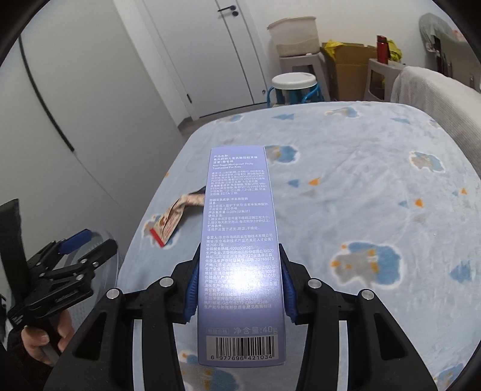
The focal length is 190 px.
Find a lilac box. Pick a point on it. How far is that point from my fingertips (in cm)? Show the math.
Where the fingertips would meet: pixel (242, 252), depth ≈ 12.9 cm
Lilac box: pixel (241, 331), depth ≈ 7.1 cm
Ahead = object depth - fingertip depth = 7.1 - 12.9 = -5.8 cm
Right of the fingertips ≈ -0.1 cm
Down from the fingertips ≈ 2.4 cm
Distance = √(ahead² + right² + down²) = √((-5.8)² + (-0.1)² + 2.4²) = 6.3 cm
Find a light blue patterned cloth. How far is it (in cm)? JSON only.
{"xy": [376, 194], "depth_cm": 19.8}
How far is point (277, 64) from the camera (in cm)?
123.3
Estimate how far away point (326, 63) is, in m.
1.001
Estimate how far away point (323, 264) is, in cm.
17.3
